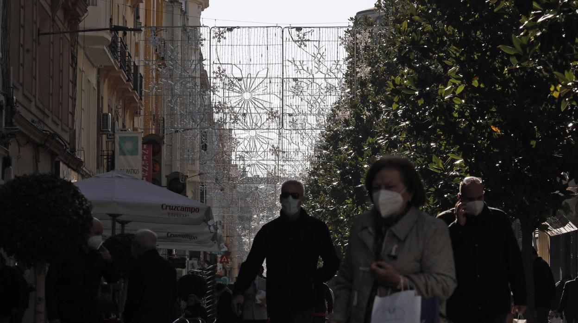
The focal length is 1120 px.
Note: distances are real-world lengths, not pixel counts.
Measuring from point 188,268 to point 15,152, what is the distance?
1626 inches

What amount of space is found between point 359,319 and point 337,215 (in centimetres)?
3668

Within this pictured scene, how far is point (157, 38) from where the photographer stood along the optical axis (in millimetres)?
29453

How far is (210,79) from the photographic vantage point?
2955cm

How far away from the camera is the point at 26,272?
20.2 metres

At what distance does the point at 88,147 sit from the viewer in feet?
110

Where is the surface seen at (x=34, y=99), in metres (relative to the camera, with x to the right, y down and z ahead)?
(-5.24, -1.28, 23.09)

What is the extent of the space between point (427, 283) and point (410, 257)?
0.17m

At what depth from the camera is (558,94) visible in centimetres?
968

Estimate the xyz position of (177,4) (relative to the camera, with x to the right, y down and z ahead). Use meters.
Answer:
(-6.86, -9.69, 69.25)

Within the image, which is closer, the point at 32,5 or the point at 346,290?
the point at 346,290

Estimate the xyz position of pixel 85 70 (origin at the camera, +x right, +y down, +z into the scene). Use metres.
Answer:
(-5.90, -2.64, 32.56)

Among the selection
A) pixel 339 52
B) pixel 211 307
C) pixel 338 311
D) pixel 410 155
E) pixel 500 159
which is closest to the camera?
pixel 338 311

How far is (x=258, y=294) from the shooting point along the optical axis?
16.7m

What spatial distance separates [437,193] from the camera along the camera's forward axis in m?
17.2

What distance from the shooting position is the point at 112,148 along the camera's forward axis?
38031 millimetres

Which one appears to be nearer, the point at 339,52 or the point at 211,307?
the point at 211,307

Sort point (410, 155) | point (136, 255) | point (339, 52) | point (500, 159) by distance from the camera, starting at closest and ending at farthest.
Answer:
point (136, 255), point (500, 159), point (410, 155), point (339, 52)

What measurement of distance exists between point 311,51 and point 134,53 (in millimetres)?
18591

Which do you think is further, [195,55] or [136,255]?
[195,55]

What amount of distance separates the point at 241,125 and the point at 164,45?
3.07 m

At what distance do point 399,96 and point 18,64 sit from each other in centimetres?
795

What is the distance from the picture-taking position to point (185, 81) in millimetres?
30250
